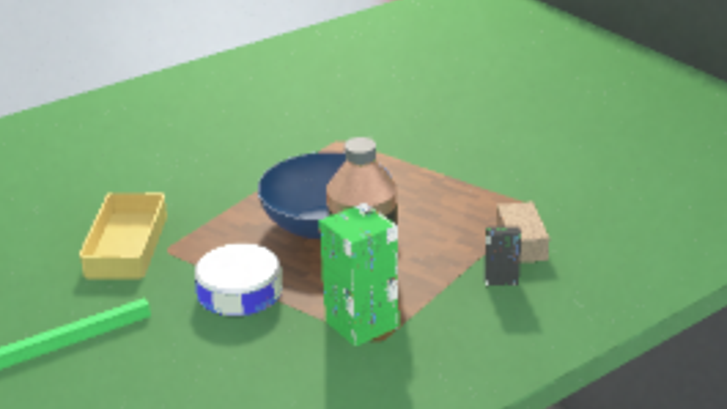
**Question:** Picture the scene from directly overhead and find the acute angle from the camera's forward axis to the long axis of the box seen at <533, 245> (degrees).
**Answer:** 6

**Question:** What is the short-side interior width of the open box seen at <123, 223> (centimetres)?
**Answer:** 6.0

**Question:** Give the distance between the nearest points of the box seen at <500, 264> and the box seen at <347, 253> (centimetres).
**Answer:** 11.2

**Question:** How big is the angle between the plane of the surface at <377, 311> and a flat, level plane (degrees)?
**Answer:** 90

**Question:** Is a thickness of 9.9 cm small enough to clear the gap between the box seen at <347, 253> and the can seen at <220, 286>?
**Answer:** No

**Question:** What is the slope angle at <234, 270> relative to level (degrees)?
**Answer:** 0

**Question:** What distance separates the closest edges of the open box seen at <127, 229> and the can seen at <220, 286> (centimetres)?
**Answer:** 6.5

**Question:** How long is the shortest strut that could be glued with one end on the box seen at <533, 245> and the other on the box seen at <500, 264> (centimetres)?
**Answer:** 2.3

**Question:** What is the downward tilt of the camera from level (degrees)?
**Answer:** 31

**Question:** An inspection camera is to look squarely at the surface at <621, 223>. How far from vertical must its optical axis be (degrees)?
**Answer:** 0

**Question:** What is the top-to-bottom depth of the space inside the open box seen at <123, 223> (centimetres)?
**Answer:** 2.5

